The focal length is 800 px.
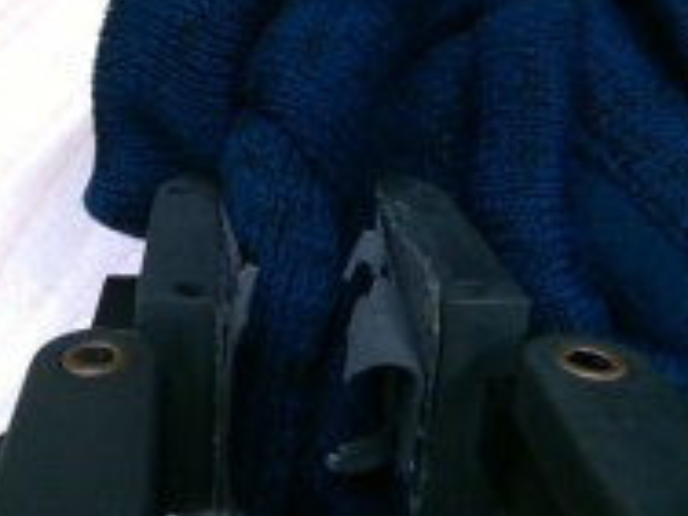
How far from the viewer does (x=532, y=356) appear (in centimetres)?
7.4

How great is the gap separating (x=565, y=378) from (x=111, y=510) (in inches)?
1.54

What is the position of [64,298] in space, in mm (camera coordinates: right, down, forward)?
(-57, 8, 155)

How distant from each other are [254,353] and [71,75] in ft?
0.371

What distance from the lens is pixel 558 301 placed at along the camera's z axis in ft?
0.325

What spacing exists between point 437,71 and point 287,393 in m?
0.048

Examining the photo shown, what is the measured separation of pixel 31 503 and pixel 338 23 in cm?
6.3

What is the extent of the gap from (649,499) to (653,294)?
2.05 inches

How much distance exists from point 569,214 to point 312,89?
3.7 centimetres

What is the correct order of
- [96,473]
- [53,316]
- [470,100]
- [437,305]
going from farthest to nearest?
[53,316] → [470,100] → [437,305] → [96,473]

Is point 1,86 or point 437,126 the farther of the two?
point 1,86

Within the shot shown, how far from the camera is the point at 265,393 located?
8.8cm

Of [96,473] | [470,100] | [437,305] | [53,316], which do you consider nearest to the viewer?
[96,473]

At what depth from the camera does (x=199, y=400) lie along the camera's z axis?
0.252 feet

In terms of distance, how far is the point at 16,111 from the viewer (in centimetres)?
16.9

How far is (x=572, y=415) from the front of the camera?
0.220 feet

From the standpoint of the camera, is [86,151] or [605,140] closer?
[605,140]

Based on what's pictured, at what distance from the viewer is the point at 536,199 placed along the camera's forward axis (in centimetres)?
10.0

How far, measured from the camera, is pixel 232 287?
0.277 ft

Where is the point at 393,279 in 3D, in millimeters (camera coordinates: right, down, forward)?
(5, 2, 91)

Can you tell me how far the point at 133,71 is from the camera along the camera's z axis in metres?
0.093

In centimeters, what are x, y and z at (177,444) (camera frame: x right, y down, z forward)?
(-1.6, 1.8, 7.8)

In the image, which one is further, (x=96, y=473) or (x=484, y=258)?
(x=484, y=258)
